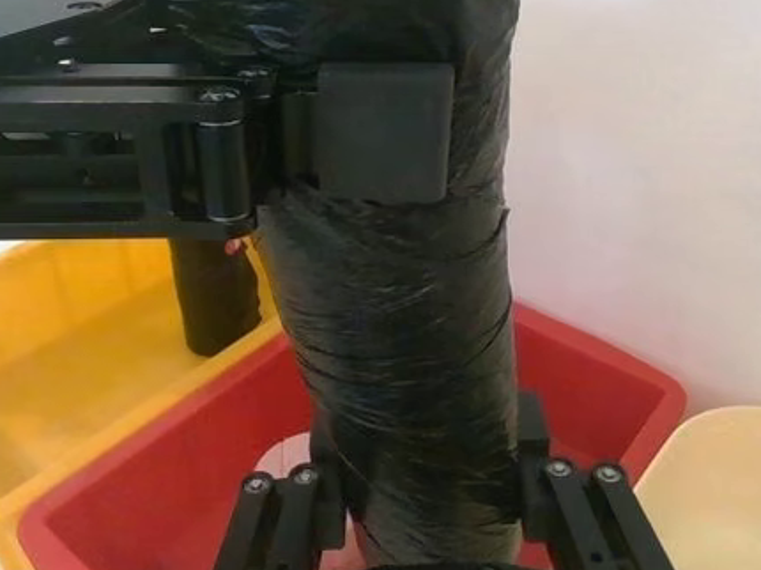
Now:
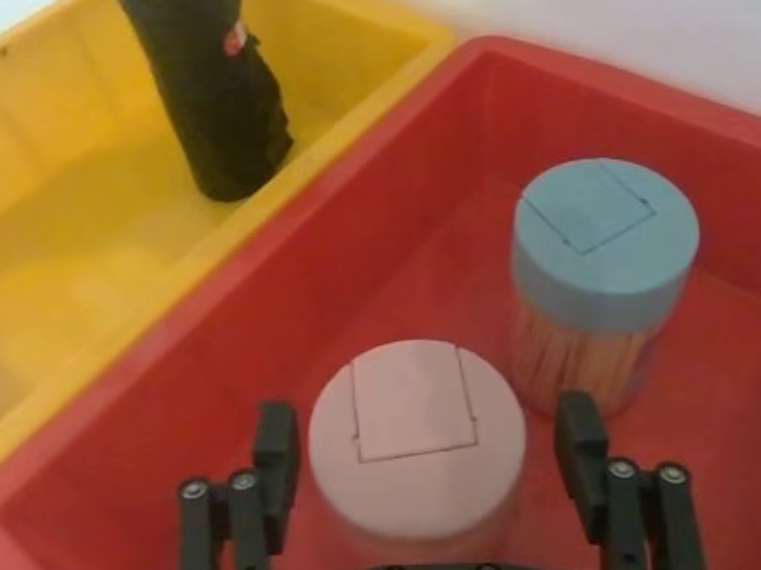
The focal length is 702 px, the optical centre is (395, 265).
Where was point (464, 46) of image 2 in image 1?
hidden
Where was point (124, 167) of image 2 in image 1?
[132, 325]
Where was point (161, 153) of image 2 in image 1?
[161, 318]
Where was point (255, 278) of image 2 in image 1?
[226, 397]
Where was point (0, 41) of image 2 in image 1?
hidden
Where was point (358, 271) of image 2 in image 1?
[295, 408]
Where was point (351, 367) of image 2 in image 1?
[281, 445]
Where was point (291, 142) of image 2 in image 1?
[259, 319]
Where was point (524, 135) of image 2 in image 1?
hidden
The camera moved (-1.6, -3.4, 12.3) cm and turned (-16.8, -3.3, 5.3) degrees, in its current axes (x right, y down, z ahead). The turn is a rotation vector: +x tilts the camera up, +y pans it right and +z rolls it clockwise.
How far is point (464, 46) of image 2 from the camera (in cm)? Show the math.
Match in image 1: hidden, so can't triangulate
Depth by eye ≈ 27.5 cm
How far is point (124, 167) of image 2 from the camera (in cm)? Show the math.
Match in image 1: (132, 325)
Lens distortion: small
Without the rotation = (132, 325) rotated by (16.8, 3.3, -5.3) degrees = (171, 140)
Parallax in x = 171 - 124 = 47 px
Pixels from centre = 171 - 395 = -224 px
Depth = (focal length × move right - pixels from centre × move ahead) / parallax = (702 × (-1.6) - (-224) × 12.3) / 47 = (-1123.2 - (-2755.2)) / 47 = 1632 / 47 = 34.7 cm
